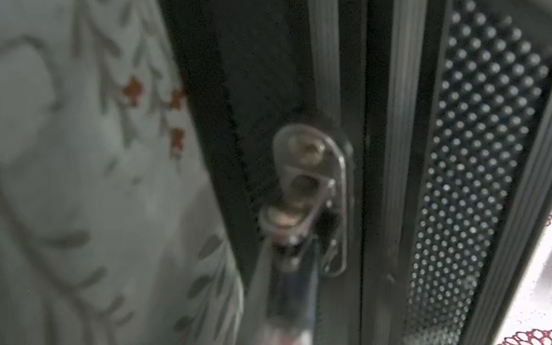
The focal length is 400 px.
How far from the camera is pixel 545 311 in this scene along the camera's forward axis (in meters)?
0.626

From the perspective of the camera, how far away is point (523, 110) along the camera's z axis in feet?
0.186

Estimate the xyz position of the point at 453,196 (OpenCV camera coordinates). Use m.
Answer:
(0.034, 0.004, 0.071)

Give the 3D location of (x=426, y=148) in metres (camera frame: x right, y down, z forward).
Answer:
(0.027, -0.004, 0.067)

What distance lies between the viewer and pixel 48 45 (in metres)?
0.047

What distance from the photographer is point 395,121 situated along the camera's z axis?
66 millimetres

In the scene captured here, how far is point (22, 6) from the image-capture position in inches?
1.78

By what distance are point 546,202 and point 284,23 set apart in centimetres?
5.6

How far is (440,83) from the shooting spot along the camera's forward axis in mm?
59

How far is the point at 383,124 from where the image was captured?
67mm

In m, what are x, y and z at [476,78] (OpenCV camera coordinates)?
(0.031, -0.014, 0.056)

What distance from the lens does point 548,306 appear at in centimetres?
61.5

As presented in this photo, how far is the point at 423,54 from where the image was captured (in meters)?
0.057
